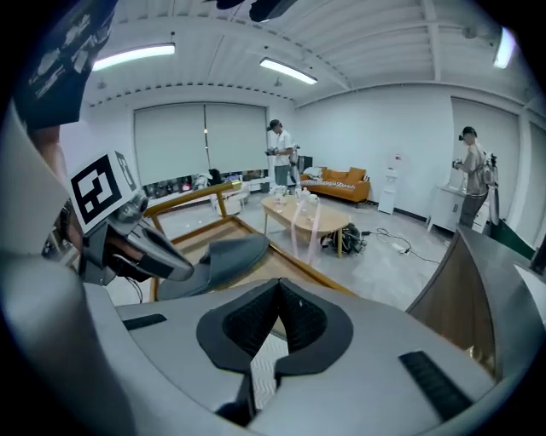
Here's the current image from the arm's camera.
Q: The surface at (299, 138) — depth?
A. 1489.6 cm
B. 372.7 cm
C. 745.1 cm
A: B. 372.7 cm
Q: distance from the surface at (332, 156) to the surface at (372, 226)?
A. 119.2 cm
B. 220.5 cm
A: B. 220.5 cm
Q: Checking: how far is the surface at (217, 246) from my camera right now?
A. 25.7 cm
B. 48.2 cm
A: A. 25.7 cm
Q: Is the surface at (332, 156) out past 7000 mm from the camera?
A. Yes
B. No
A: B. No
